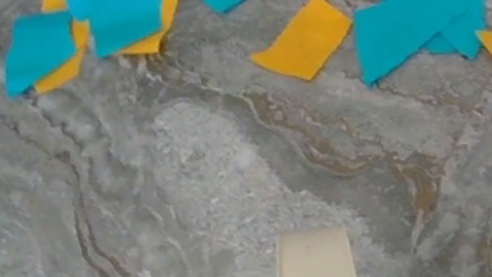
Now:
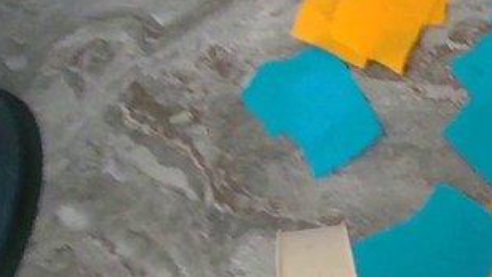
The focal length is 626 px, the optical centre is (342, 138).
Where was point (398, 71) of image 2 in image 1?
out of view
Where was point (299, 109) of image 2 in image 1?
[241, 5]
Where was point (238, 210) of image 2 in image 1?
[169, 80]
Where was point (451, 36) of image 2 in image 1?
out of view
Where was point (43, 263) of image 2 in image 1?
out of view
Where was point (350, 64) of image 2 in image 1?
out of view
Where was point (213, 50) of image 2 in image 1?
out of view
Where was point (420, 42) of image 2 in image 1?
out of view
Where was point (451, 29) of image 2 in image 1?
out of view
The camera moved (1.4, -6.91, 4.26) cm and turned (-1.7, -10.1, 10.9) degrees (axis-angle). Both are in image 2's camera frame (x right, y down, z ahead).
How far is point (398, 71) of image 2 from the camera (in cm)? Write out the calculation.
Same point in image 1: out of view, so can't triangulate
Estimated depth ≈ 31.6 cm
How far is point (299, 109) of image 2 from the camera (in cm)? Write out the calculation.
Same point in image 1: (241, 5)
Lens distortion: small
With the camera's turn undone = (241, 5) rotated by (1.7, 10.1, -10.9) degrees = (327, -1)
Disparity in y = -1 − 109 = -110 px
Pixels from centre = -1 − 138 = -139 px
Depth = (focal length × move down − pixels from centre × move ahead) / disparity = (626 × (-6.91) − (-139) × 4.26) / (-110) = (-4325.66 − (-592.14)) / (-110) = -3733.52 / (-110) = 33.9 cm
